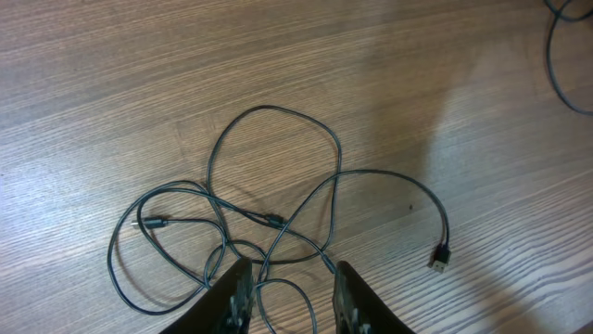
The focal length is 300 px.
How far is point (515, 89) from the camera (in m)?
0.41
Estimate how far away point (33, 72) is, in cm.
28.2
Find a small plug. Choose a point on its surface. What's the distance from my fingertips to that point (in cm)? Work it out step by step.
Where the fingertips would meet: at (294, 274), depth ≈ 9.5 cm
Small plug: at (441, 256), depth ≈ 36.5 cm
Forward = object depth − fingertip depth = 36.5 − 9.5 = 27.0 cm
Right of the fingertips ≈ 17.8 cm
Down from the fingertips ≈ 7.5 cm
Total distance = √(forward² + right² + down²) = √(27.0² + 17.8² + 7.5²) = 33.2 cm
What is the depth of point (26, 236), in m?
0.28
